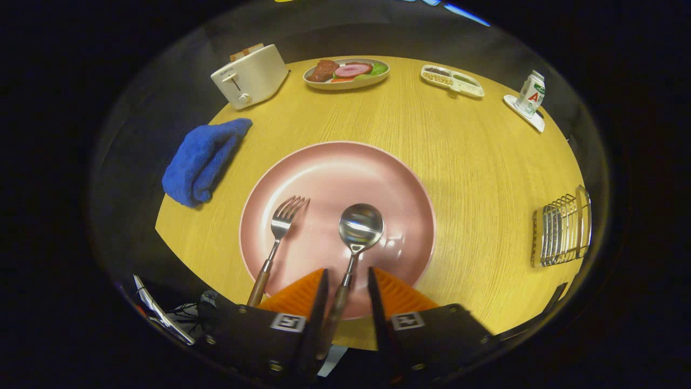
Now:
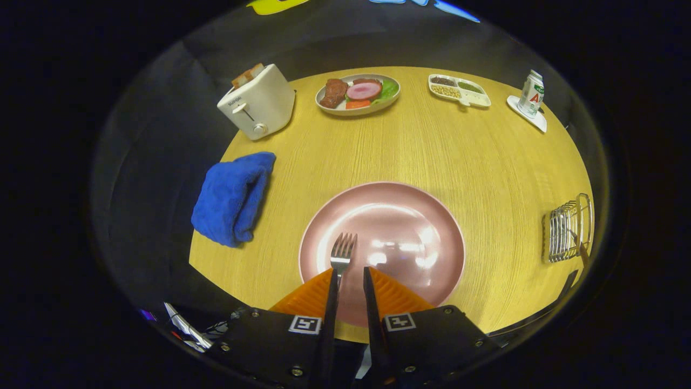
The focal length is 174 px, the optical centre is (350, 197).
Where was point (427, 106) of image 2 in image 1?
[414, 88]
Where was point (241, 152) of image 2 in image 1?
[222, 119]
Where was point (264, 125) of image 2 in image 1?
[249, 94]
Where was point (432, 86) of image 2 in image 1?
[424, 73]
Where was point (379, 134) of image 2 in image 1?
[357, 107]
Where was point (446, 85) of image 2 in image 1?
[439, 74]
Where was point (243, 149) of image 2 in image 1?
[226, 117]
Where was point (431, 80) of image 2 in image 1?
[424, 69]
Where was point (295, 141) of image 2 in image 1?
[274, 110]
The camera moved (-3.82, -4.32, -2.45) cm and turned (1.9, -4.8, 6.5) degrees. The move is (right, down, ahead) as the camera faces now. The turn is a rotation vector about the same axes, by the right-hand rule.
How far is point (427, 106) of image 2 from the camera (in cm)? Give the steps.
Match in image 1: (414, 88)
Lens distortion: too large to triangulate
Depth ≈ 30.8 cm
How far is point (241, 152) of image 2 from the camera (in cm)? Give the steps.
Match in image 1: (222, 119)
Lens distortion: too large to triangulate
Depth ≈ 36.8 cm
